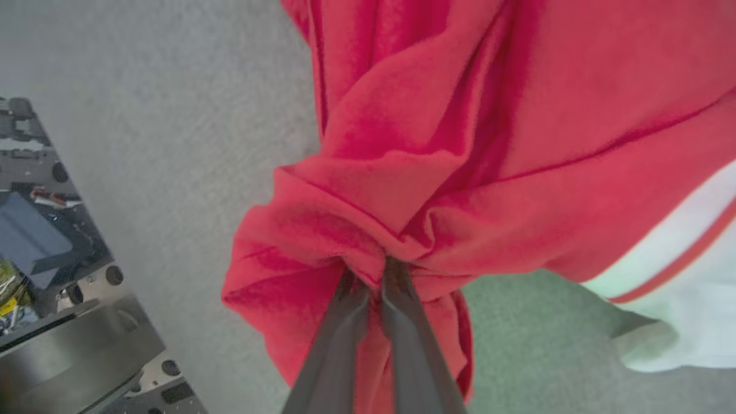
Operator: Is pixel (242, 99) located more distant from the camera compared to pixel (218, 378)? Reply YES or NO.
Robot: NO
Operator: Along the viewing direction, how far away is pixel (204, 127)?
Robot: 0.121 m or so.
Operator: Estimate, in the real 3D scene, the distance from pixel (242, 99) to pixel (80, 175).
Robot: Approximately 0.092 m.
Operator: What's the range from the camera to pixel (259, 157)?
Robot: 0.120 m.
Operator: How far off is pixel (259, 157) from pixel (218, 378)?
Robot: Close to 0.118 m.
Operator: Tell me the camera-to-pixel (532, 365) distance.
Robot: I'd estimate 0.122 m.
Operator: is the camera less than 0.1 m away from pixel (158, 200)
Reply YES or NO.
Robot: NO
